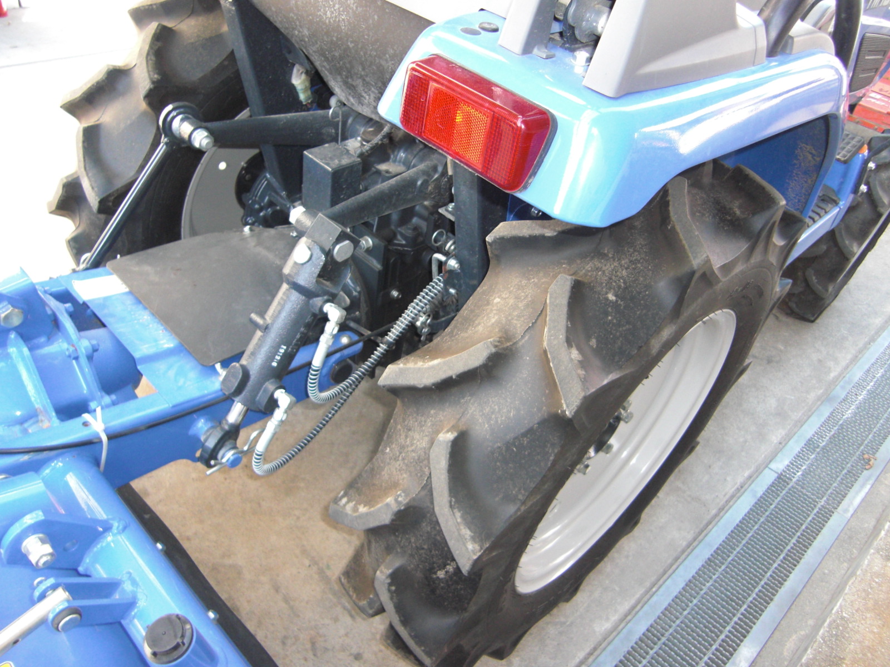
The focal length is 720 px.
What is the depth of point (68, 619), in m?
0.606
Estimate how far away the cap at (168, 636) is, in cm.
62.7
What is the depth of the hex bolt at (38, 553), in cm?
65.0
